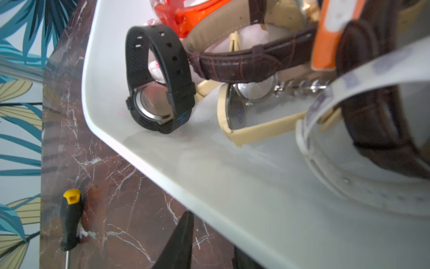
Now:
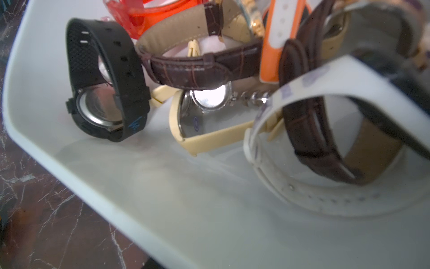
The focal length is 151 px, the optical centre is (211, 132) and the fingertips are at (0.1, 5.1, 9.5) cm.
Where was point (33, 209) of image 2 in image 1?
[102, 185]
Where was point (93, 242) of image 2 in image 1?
[152, 211]
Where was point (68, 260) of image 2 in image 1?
[133, 225]
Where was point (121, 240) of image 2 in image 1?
[176, 209]
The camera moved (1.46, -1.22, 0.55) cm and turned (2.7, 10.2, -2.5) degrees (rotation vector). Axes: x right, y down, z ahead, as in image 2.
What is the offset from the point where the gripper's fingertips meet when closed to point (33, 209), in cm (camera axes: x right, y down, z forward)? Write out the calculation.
Match in image 1: (102, 185)
Lens distortion: small
With the camera's turn undone = (102, 185) rotated by (-2.7, -10.2, 2.5) degrees = (49, 197)
Shift in x = 49 - 33 = 16 px
Pixels from centre = 49 - 211 = -162 px
Depth = (focal length · move right - pixels from centre · move ahead) / shift = (151 · 1.46 - (-162) · 0.55) / 16 = (220.46 - (-89.1)) / 16 = 309.56 / 16 = 19.3 cm
Right of the camera ≈ -22.8 cm
Down from the camera ≈ 9.3 cm
From the fingertips = (right, down, depth) - fingertips = (-22.8, 9.3, 19.3) - (0.1, 5.1, 9.5) = (-22.9, 4.2, 9.8) cm
Between the fingers? no
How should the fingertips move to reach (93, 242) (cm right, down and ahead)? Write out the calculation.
Match in image 1: (152, 211)
Lens distortion: small
With the camera's turn undone = (152, 211) rotated by (-2.7, -10.2, 2.5) degrees = (112, 225)
Shift in x = 112 - 93 = 19 px
Pixels from centre = 112 - 211 = -99 px
Depth = (focal length · move right - pixels from centre · move ahead) / shift = (151 · 1.46 - (-99) · 0.55) / 19 = (220.46 - (-54.45)) / 19 = 274.91 / 19 = 14.5 cm
Right of the camera ≈ -11.3 cm
Down from the camera ≈ 9.9 cm
From the fingertips = (right, down, depth) - fingertips = (-11.3, 9.9, 14.5) - (0.1, 5.1, 9.5) = (-11.4, 4.8, 5.0) cm
Between the fingers? no
